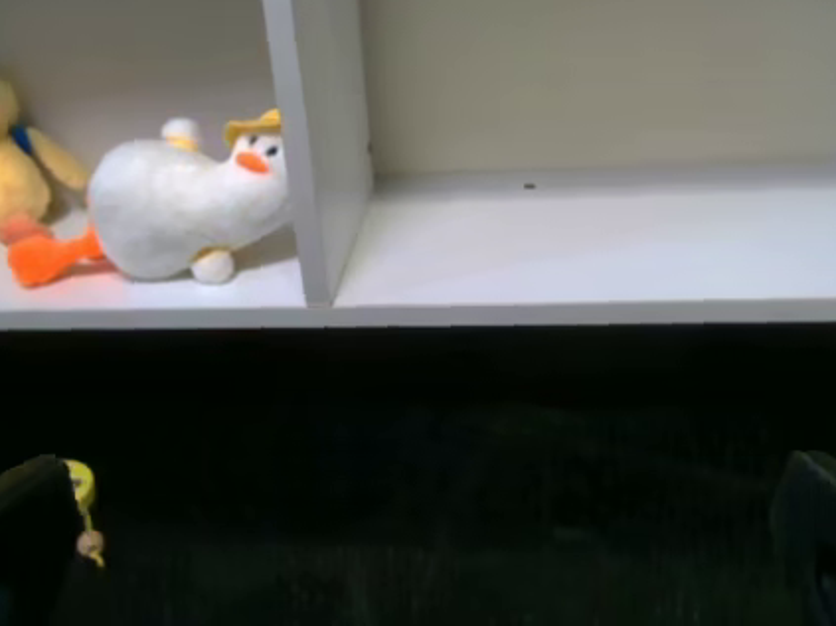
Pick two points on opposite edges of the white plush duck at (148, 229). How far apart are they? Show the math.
Real size: about 7.6 cm
Endpoints: (141, 140), (153, 280)
Size in the image = sqrt((153 - 141)^2 + (280 - 140)^2) = 141 px
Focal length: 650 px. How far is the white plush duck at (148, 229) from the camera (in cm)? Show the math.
Depth = focal length * real size / size in the image = 650 * 7.6 / 141 = 35.0 cm
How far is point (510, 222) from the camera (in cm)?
40.1
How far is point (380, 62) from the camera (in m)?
0.455
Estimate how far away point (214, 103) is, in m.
0.458
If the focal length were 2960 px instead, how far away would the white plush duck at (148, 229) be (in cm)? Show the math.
Depth = focal length * real size / size in the image = 2960 * 7.6 / 141 = 159.5 cm
